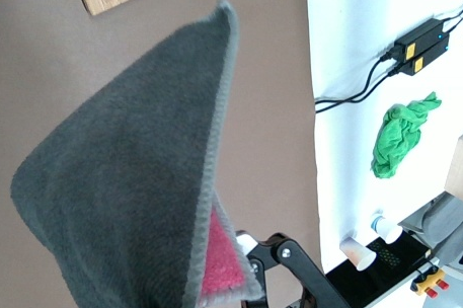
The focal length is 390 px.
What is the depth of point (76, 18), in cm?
51.1
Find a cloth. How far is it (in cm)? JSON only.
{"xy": [399, 135], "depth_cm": 104.6}
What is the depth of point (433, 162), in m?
1.28
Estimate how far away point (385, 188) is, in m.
1.22
